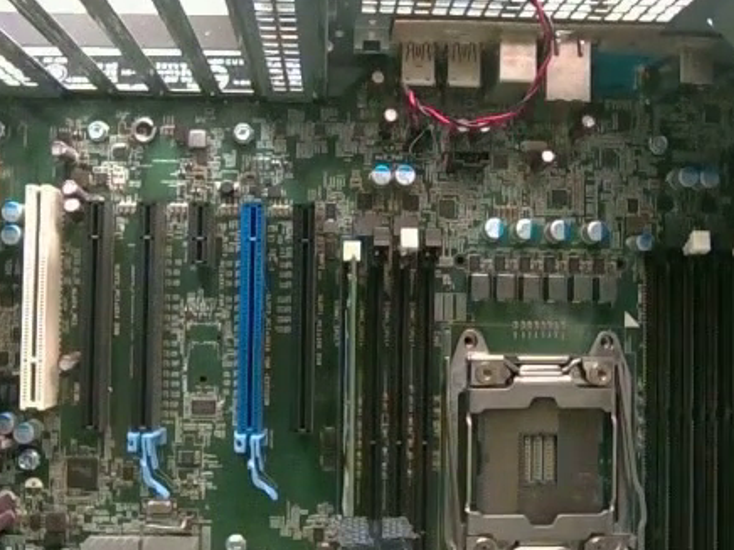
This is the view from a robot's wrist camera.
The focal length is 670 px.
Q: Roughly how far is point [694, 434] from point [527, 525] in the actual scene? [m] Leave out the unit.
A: 0.079
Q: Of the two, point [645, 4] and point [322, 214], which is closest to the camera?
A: point [645, 4]
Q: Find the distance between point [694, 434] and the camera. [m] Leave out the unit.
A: 0.273
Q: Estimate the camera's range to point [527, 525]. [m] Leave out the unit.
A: 0.262
